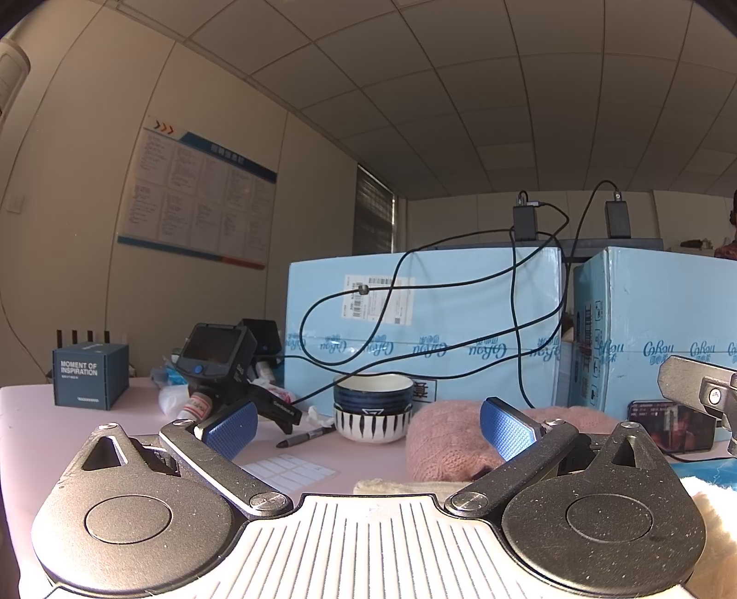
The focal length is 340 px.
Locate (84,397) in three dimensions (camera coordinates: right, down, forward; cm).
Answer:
(-44.4, 12.4, 38.7)

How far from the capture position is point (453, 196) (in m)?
4.03

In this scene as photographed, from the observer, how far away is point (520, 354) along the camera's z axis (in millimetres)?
400

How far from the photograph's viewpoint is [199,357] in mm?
352

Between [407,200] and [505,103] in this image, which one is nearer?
[505,103]

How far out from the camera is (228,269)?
2022 mm

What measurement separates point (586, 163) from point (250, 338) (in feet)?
11.85

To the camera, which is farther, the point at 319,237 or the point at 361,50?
the point at 319,237

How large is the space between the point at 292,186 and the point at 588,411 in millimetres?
2615

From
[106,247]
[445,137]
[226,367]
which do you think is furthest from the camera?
[445,137]

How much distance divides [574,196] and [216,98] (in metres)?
3.72

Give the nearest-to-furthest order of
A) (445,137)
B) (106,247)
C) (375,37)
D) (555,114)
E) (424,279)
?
1. (424,279)
2. (106,247)
3. (375,37)
4. (555,114)
5. (445,137)

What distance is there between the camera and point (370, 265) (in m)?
0.53

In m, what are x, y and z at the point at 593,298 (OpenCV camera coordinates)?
(0.313, -0.027, 0.410)

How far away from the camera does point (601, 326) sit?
0.38m

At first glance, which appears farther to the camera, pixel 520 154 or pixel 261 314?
pixel 520 154

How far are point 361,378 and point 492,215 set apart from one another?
3.83 meters

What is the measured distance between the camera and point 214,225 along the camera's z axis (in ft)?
6.24

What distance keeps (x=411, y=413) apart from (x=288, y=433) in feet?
0.59

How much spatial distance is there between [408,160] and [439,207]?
1.04 meters

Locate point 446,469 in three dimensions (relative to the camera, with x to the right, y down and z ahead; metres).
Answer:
(0.051, 0.102, 0.212)

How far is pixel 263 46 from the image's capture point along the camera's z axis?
5.213 ft

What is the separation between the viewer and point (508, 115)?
2.24 metres
